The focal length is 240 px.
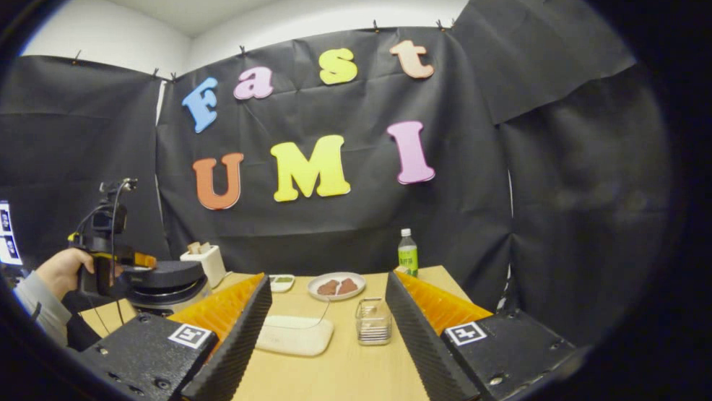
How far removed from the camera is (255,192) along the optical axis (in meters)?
1.037

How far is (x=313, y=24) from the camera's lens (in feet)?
4.502

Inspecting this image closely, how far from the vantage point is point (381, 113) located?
3.274 feet

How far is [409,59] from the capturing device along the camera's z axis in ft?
3.203

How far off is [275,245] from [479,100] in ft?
4.133

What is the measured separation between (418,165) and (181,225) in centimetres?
125.3

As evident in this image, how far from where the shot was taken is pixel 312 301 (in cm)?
67.7

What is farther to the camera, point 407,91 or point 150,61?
point 150,61

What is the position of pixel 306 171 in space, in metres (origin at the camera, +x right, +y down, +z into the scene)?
(-0.221, -0.146, 1.035)

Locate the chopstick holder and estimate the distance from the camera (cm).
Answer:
[373,321], 45.0 cm

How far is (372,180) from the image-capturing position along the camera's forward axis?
1.005m

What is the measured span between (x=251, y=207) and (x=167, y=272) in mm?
708

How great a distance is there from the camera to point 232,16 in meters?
1.450

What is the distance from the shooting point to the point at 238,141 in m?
1.039

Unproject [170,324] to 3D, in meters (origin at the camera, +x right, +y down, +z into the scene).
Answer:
(-0.075, 0.063, 0.062)

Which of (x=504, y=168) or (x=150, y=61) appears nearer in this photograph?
(x=504, y=168)

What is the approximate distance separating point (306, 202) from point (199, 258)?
535 millimetres

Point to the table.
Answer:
[323, 376]
